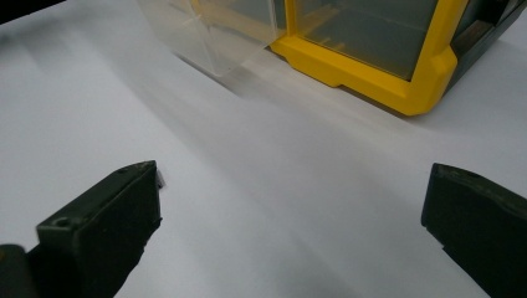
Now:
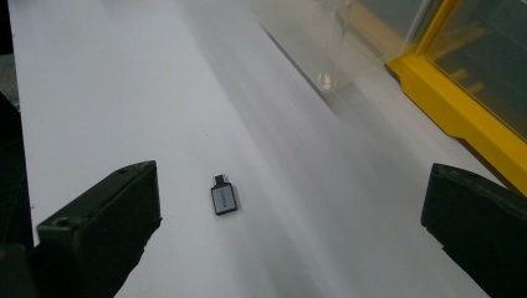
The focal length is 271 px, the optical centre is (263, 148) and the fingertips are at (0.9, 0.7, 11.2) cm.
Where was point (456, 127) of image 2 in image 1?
[334, 77]
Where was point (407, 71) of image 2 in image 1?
[286, 49]
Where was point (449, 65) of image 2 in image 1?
[316, 36]
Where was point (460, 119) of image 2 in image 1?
[333, 70]
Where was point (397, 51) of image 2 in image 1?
[271, 36]
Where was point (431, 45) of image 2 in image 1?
[296, 25]
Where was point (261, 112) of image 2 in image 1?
[177, 110]
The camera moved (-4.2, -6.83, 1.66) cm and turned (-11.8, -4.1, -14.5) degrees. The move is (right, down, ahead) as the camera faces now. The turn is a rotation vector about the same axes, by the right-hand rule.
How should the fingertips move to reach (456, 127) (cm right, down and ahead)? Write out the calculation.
Same point in image 1: (334, 77)
Lens distortion: small
With the camera's turn undone = (334, 77) rotated by (11.8, 4.1, 14.5) degrees = (386, 36)
Parallax in y = 36 - 127 = -91 px
Pixels from centre = 36 - 148 = -112 px
Depth = (focal length * move down - pixels from centre * move ahead) / parallax = (271 * (-6.83) - (-112) * 1.66) / (-91) = (-1850.93 - (-185.92)) / (-91) = -1665.01 / (-91) = 18.3 cm
Right of the camera ~ 13.2 cm
Down from the camera ~ -1.5 cm
From the fingertips = (right, down, depth) - fingertips = (13.2, -1.5, 18.3) - (0.9, 0.7, 11.2) = (12.3, -2.2, 7.1) cm
Would the fingertips close on that exact spot? no
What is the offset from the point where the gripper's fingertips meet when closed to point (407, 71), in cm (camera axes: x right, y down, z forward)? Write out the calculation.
Same point in image 1: (286, 49)
Lens distortion: small
With the camera's turn undone = (286, 49) rotated by (11.8, 4.1, 14.5) degrees = (344, -9)
Parallax in y = -9 - 71 = -80 px
Pixels from centre = -9 - 148 = -157 px
Depth = (focal length * move down - pixels from centre * move ahead) / parallax = (271 * (-6.83) - (-157) * 1.66) / (-80) = (-1850.93 - (-260.62)) / (-80) = -1590.31 / (-80) = 19.9 cm
Right of the camera = (x - centre x) * depth / focal length = (407 - 263) * 19.9 / 271 = 10.6 cm
Down from the camera = (y - centre y) * depth / focal length = (71 - 148) * 19.9 / 271 = -5.7 cm
From the fingertips = (right, down, depth) - fingertips = (10.6, -5.7, 19.9) - (0.9, 0.7, 11.2) = (9.7, -6.4, 8.7) cm
Would the fingertips close on that exact spot? no
